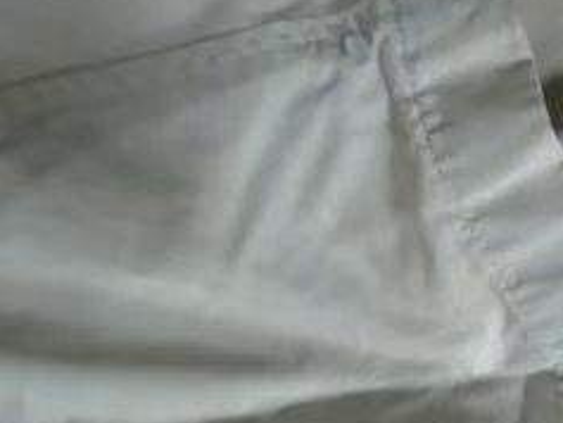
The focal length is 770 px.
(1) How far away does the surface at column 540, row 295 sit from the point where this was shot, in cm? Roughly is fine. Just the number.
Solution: 20
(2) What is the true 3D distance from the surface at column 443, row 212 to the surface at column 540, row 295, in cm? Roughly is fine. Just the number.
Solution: 4
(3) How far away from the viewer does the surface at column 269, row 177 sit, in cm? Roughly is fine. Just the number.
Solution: 22
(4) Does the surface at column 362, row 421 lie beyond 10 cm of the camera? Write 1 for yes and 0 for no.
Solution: 1
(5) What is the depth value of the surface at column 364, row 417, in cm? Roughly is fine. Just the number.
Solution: 22
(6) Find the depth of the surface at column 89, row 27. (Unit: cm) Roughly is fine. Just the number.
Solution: 22
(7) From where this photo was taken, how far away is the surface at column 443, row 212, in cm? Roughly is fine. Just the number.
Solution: 21
